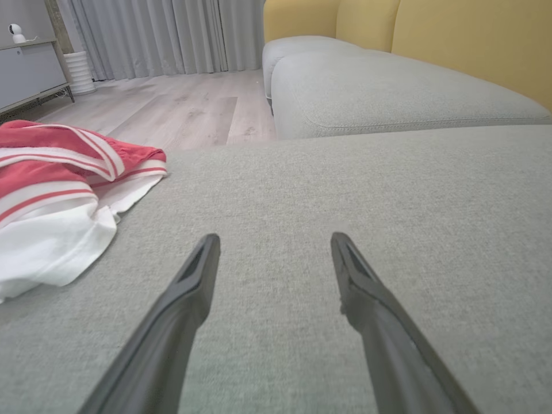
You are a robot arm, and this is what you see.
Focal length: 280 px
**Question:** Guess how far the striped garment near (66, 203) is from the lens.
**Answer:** 8.2 inches

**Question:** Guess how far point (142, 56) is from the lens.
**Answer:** 129.5 inches

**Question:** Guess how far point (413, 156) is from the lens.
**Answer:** 11.7 inches

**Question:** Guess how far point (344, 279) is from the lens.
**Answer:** 3.4 inches

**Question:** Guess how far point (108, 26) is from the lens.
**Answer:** 122.3 inches

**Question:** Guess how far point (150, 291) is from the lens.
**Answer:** 6.7 inches

